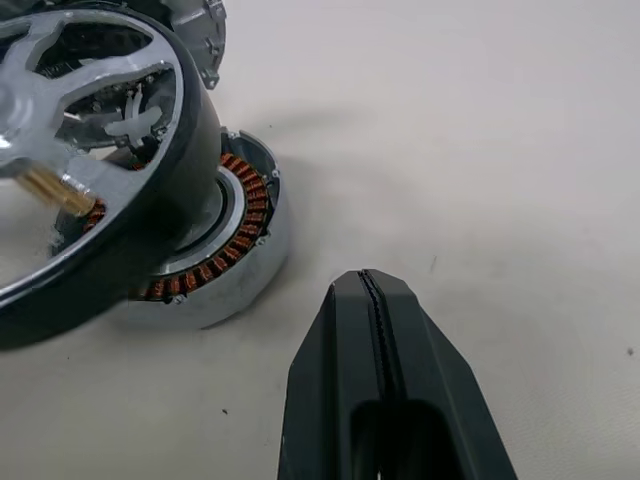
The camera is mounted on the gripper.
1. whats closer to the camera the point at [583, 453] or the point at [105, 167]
the point at [105, 167]
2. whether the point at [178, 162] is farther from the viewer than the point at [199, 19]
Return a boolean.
false
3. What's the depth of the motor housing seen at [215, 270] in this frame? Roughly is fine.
15 centimetres
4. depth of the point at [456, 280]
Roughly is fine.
15 centimetres
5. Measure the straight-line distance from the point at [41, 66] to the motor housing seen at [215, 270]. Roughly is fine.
8 centimetres
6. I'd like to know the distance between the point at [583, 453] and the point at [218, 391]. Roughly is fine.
12 centimetres
